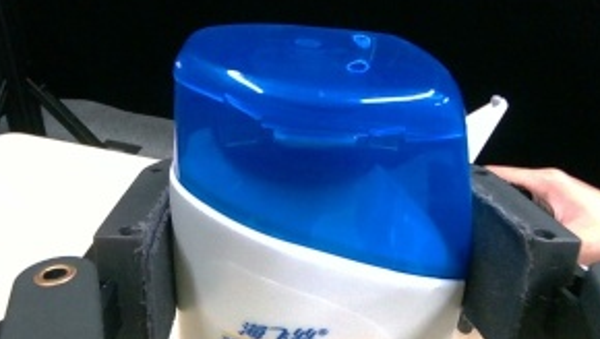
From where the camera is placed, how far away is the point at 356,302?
0.241 ft

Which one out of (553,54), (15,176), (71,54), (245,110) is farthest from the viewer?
(71,54)

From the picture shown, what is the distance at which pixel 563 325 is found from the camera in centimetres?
7.3

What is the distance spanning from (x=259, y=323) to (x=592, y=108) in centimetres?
102.1

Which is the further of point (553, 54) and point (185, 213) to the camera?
point (553, 54)

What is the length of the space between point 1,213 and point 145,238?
1.308 feet

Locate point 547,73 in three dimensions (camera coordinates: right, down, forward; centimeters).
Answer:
(47.5, -18.6, 88.7)

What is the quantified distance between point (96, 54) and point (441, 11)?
3.016 ft

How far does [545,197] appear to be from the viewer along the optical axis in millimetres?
338

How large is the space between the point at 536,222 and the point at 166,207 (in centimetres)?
6.4

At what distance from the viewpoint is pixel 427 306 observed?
0.080 m

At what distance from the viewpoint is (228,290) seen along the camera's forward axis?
0.074 m

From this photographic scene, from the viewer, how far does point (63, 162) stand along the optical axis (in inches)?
17.96

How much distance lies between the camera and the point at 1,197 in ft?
1.314

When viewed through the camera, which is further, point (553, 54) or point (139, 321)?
point (553, 54)

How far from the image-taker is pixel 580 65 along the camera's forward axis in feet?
2.837

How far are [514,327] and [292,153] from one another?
0.155 ft

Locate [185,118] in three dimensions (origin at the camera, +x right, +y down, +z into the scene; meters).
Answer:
(-0.018, -0.008, 0.071)

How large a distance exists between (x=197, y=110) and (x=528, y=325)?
0.064 metres

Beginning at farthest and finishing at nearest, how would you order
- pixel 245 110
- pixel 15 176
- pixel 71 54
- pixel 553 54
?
1. pixel 71 54
2. pixel 553 54
3. pixel 15 176
4. pixel 245 110

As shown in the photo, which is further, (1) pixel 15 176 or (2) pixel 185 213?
(1) pixel 15 176

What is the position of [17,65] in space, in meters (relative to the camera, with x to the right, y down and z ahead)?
(-0.824, -0.304, 1.247)

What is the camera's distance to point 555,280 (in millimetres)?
74
